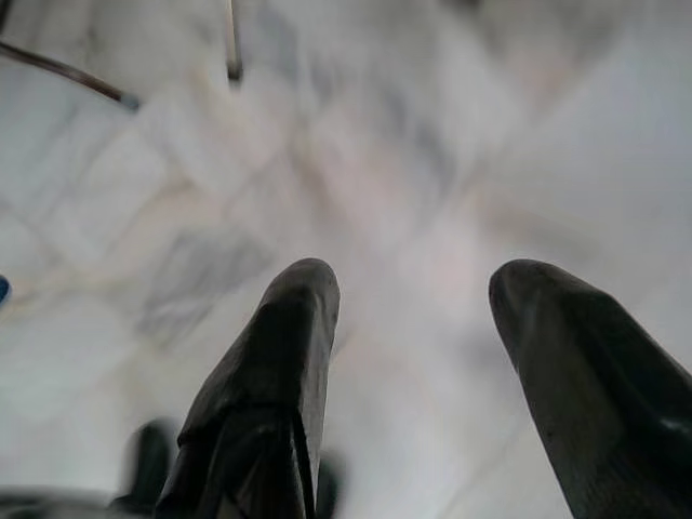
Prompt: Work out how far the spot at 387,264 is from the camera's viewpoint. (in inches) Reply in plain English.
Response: The depth is 28 inches.

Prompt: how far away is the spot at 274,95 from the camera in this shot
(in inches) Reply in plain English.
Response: It's 32 inches away.

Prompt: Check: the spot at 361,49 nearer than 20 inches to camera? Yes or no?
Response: No

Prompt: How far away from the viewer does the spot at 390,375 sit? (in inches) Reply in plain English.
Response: Roughly 26 inches.

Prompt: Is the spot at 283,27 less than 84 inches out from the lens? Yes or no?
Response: Yes

